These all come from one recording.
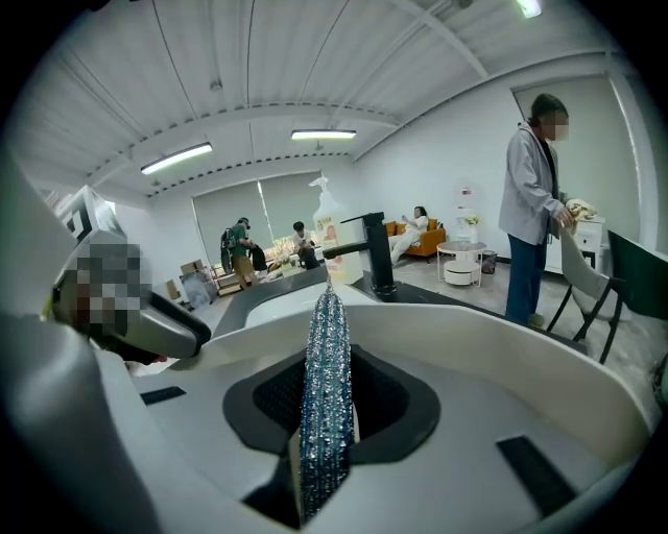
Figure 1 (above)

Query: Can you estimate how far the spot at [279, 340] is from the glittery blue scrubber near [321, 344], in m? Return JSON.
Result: {"answer_m": 0.08}
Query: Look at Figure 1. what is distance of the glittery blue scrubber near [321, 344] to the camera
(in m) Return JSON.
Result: {"answer_m": 0.08}
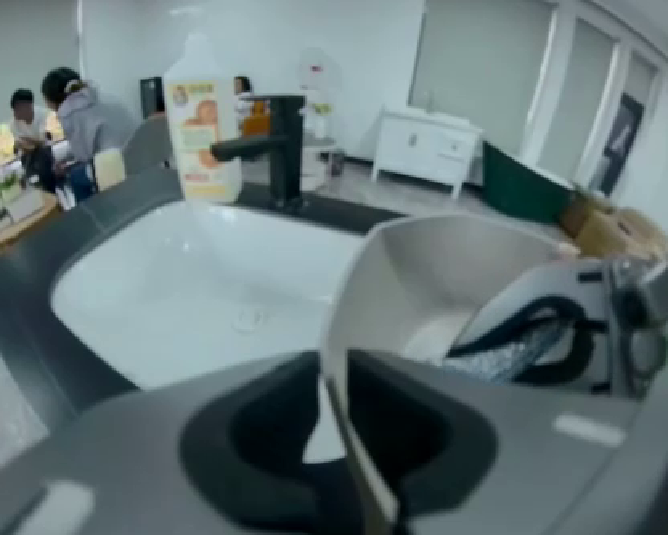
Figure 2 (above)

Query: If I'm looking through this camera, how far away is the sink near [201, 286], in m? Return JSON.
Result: {"answer_m": 0.40}
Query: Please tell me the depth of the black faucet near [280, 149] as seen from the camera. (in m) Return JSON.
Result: {"answer_m": 0.33}
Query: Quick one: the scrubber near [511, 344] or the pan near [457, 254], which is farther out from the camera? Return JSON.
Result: {"answer": "pan"}
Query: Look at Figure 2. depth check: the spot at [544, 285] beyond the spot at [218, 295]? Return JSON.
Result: {"answer": false}
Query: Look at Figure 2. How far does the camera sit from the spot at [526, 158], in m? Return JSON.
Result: {"answer_m": 2.26}
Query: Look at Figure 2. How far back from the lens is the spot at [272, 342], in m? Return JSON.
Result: {"answer_m": 0.37}
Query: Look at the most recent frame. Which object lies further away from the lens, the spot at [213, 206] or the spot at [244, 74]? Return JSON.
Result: {"answer": "spot at [244, 74]"}
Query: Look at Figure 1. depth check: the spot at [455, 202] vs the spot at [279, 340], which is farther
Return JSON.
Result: {"answer": "spot at [455, 202]"}
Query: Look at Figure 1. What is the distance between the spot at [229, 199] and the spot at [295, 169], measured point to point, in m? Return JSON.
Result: {"answer_m": 1.74}
